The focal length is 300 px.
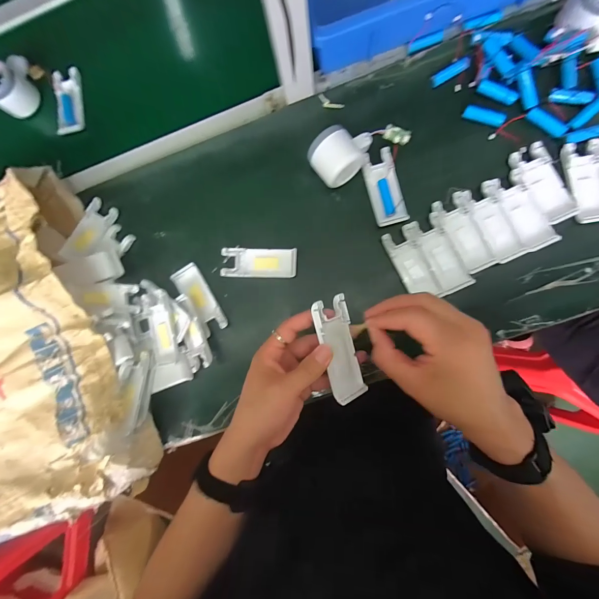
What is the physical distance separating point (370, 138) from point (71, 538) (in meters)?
1.687

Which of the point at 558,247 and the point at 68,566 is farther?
the point at 68,566

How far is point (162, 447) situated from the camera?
0.424 metres

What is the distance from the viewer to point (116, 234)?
46.2 centimetres

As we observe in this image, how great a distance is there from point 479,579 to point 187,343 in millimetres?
400

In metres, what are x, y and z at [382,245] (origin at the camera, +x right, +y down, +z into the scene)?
(0.113, -0.073, 0.411)

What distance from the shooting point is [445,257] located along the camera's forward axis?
398mm

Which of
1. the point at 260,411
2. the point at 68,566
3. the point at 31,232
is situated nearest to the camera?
the point at 260,411

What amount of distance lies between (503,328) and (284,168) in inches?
14.60

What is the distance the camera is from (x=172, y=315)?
1.386 feet

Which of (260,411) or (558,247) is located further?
(558,247)

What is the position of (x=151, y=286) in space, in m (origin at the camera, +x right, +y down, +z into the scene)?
(-0.217, -0.020, 0.440)

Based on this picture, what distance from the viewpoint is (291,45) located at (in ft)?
1.134

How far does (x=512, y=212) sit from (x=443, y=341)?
276mm

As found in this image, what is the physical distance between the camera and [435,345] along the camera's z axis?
236 mm

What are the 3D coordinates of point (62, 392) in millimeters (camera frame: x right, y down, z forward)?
(-321, 126, 407)

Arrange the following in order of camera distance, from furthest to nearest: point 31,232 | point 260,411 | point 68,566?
point 68,566, point 31,232, point 260,411

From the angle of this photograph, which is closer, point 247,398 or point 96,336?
point 247,398

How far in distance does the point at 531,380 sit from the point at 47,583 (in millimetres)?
2081

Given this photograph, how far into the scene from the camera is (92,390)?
391 millimetres

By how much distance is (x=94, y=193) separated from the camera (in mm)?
461

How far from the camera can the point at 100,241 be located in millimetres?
451

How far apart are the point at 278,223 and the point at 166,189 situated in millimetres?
168
